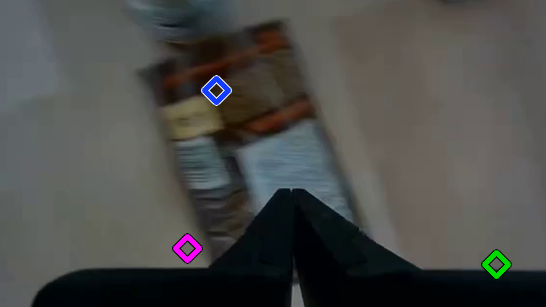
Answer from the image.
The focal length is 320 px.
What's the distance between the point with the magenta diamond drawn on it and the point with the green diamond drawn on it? about 16.7 cm
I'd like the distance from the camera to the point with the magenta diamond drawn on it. about 15.8 cm
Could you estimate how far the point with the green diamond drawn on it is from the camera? about 18.0 cm
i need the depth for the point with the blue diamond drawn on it about 13.0 cm
